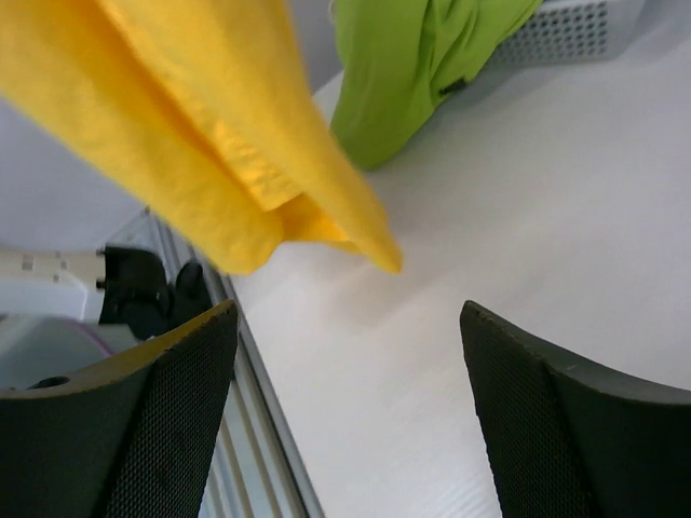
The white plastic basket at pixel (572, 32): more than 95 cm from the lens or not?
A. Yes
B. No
B
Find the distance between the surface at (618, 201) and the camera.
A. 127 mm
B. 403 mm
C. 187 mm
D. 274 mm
B
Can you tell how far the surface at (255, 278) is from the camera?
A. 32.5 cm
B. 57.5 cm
B
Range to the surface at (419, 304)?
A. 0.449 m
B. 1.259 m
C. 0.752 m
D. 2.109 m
A
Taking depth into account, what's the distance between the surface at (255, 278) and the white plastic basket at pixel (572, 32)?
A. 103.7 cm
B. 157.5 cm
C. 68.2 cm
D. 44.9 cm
D
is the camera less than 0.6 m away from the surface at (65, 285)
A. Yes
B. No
A
